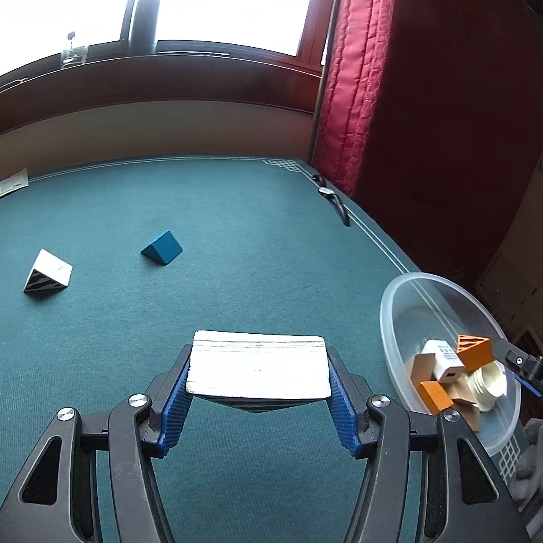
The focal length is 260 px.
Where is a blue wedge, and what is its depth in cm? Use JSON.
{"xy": [162, 247], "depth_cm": 24.9}
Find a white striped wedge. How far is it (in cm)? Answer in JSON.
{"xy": [47, 272], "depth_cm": 18.6}
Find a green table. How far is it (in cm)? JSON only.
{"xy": [216, 217], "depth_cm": 32.8}
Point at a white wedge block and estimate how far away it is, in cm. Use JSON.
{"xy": [258, 368], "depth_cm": 9.7}
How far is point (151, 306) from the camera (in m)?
0.212
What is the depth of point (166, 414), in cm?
6.9
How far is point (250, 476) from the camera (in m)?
0.131
